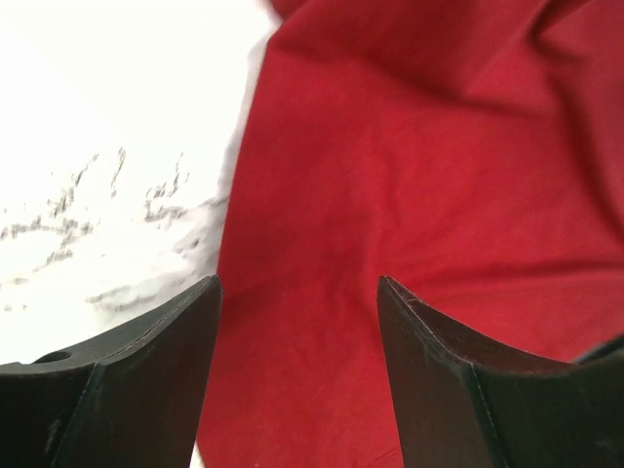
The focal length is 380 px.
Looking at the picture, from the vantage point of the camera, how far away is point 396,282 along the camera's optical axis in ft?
0.456

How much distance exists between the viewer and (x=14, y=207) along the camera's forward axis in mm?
150

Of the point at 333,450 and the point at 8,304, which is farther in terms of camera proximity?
the point at 333,450

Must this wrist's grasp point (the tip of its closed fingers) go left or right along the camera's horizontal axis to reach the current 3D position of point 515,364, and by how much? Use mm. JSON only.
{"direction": "right", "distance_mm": 42}

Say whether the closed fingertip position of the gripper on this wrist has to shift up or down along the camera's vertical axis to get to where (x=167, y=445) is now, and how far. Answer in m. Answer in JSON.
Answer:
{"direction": "down", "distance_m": 0.033}

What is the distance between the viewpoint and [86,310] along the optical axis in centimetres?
16.7

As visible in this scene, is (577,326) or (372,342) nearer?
(372,342)

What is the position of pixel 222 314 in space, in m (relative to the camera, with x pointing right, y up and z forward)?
(-0.045, -0.037, 0.188)

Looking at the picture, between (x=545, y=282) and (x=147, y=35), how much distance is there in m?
0.291

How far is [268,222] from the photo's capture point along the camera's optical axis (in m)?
0.187

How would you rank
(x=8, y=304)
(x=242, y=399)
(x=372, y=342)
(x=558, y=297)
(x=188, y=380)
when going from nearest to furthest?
(x=188, y=380)
(x=8, y=304)
(x=242, y=399)
(x=372, y=342)
(x=558, y=297)

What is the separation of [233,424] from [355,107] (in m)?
0.178

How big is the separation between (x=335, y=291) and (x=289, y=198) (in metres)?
0.059

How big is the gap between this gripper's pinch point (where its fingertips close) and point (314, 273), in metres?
0.054

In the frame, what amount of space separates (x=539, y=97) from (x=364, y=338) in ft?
0.612

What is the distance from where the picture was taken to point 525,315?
276mm

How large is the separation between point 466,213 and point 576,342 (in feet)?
0.566

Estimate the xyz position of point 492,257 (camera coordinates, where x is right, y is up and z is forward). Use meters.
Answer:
(0.118, -0.013, 0.251)

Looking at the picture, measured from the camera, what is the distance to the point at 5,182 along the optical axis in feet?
0.482

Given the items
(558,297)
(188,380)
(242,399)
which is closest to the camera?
(188,380)

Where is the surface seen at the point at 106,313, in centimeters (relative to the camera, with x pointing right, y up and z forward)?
(-9.4, -3.4, 17.0)

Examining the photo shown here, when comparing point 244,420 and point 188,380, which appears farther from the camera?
point 244,420

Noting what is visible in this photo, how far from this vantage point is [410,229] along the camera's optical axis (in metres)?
0.221

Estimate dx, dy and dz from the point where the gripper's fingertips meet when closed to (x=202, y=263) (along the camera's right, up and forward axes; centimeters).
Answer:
(-4.7, 0.7, 3.3)

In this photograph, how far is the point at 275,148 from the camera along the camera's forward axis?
0.181 meters

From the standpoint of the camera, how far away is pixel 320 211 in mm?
196

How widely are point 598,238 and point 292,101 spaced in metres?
0.262
